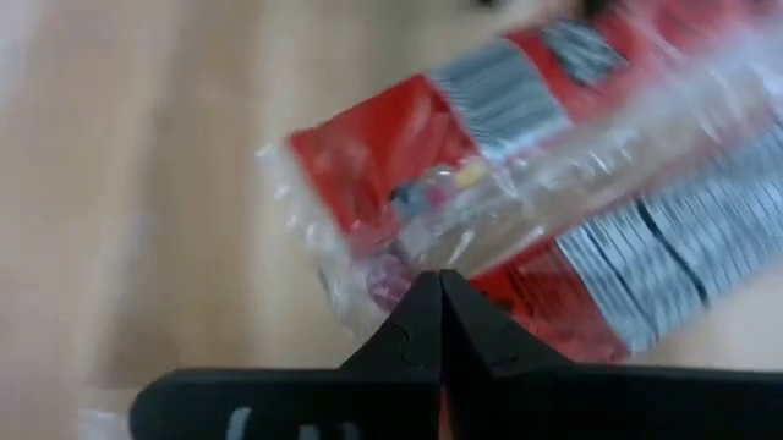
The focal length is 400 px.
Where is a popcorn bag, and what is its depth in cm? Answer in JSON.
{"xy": [558, 169], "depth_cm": 11.1}
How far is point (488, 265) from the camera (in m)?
0.11
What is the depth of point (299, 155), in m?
0.11
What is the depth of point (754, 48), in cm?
12.1
